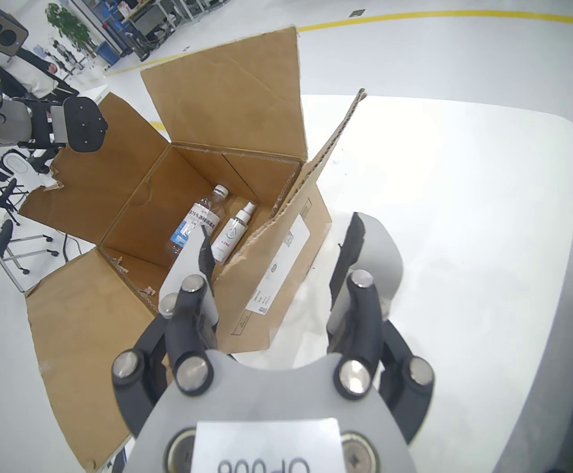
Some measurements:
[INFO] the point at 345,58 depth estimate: 155 centimeters
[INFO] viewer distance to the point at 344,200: 38 centimeters
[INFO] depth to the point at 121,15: 348 centimeters
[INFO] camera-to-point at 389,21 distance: 153 centimeters
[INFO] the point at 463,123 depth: 35 centimeters
